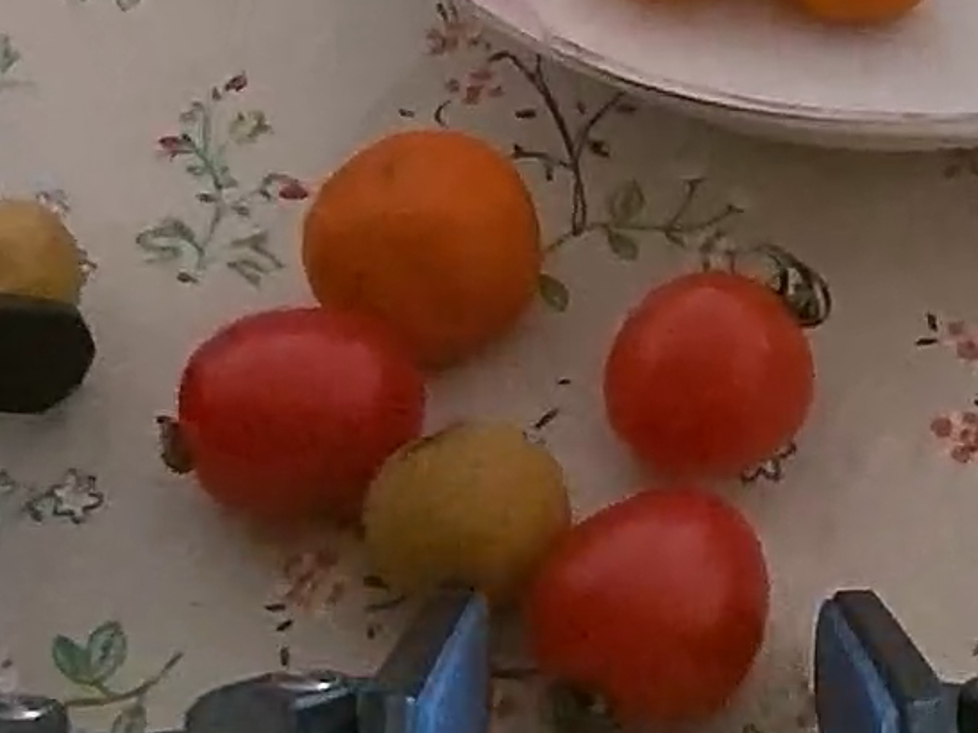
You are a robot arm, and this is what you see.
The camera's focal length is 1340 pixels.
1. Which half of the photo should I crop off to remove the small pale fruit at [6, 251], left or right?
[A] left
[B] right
[A]
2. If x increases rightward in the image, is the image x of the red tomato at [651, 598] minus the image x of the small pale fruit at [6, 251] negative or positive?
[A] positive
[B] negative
[A]
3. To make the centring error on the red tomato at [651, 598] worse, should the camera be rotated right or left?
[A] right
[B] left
[B]
